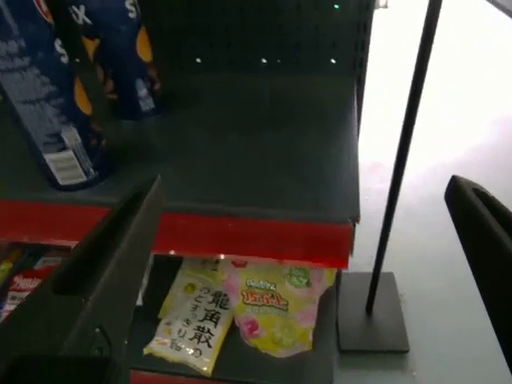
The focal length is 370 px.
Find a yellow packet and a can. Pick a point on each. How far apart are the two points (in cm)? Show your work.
Yellow packet: at (274, 290), depth ≈ 55.6 cm
Can: at (6, 27), depth ≈ 25.4 cm
Offset across the image ≈ 32.0 cm
Depth offset = 55.6 − 25.4 = 30.2 cm
Total distance = √(offset across the image² + depth offset²) = √(32.0² + 30.2²) = 44.0 cm
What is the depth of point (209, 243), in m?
0.312
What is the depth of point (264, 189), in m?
0.328
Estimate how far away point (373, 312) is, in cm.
115.9
